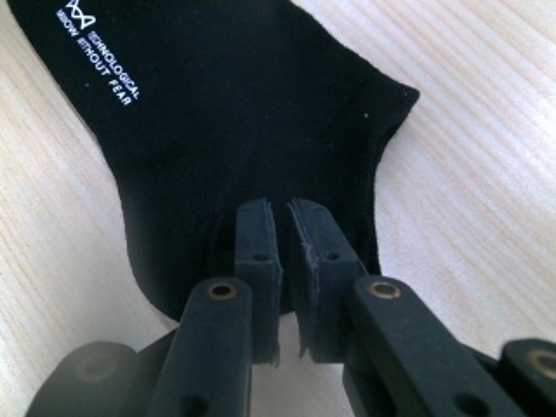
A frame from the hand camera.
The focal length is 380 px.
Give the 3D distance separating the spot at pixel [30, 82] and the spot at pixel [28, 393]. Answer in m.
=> Close to 0.101 m.
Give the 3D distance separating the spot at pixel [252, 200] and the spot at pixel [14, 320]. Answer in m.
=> Close to 0.079 m.
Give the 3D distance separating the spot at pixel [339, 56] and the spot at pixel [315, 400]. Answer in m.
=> Close to 0.105 m.
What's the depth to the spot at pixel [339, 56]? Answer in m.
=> 0.124 m, roughly.
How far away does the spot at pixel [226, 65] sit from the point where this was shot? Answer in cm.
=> 11.9 cm, roughly.
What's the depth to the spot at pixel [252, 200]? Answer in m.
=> The spot at pixel [252, 200] sits about 0.095 m away.
